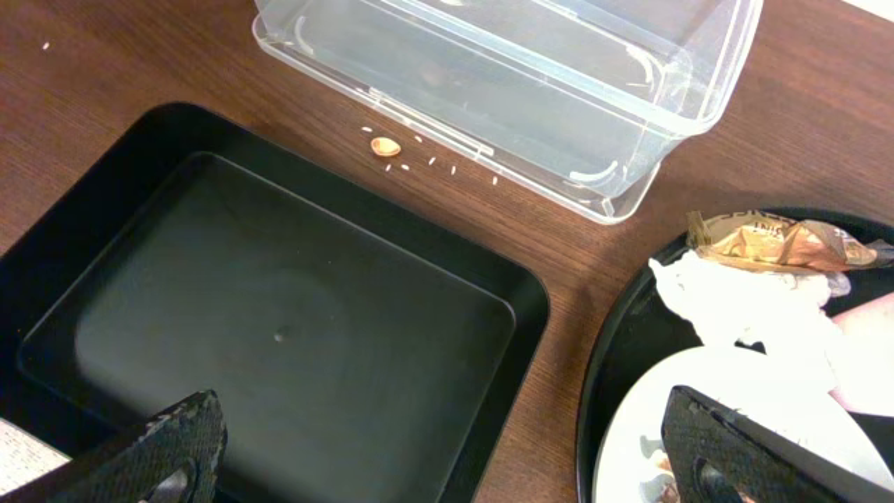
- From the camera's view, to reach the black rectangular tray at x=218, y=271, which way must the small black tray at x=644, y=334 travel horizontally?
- left
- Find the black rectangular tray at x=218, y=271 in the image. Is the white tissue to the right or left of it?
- right
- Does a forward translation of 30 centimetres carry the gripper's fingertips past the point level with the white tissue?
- yes
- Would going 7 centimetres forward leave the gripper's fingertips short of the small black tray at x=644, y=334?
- yes
